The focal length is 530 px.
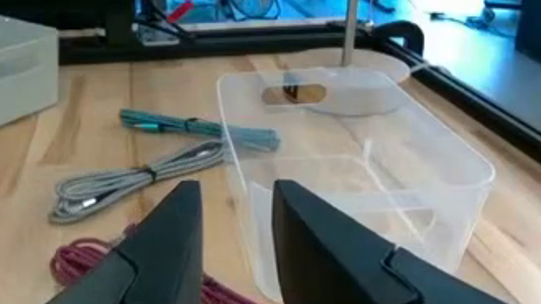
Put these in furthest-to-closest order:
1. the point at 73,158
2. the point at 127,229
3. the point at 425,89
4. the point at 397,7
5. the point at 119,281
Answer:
1. the point at 397,7
2. the point at 425,89
3. the point at 73,158
4. the point at 127,229
5. the point at 119,281

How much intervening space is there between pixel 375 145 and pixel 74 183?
0.260 metres

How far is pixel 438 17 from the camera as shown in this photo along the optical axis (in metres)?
4.496

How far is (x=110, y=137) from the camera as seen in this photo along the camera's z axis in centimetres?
51.1

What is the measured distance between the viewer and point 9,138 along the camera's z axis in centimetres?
49.7

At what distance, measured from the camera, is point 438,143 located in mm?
375

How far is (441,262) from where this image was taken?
1.049 feet

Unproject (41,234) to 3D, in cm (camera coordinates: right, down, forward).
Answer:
(-16.4, 5.9, 37.1)

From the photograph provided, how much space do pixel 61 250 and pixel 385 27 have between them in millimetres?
584

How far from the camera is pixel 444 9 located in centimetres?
452.6

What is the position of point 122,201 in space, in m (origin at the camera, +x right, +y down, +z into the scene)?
(-0.117, 0.039, 0.415)

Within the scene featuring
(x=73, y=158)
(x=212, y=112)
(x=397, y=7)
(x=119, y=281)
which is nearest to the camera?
(x=119, y=281)

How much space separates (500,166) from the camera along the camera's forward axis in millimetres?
493

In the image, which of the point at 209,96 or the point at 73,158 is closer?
the point at 73,158

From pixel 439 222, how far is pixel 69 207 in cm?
25.2

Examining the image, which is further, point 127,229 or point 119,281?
point 127,229

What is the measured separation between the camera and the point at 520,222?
42.0 cm

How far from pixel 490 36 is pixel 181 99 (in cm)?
396.4

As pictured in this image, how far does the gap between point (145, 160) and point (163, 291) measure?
42.3cm

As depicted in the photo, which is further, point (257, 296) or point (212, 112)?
point (212, 112)

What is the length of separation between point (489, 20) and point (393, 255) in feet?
15.151

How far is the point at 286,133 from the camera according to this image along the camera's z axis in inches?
21.01

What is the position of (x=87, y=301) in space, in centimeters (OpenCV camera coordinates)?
(-2.1, 1.7, 6.1)
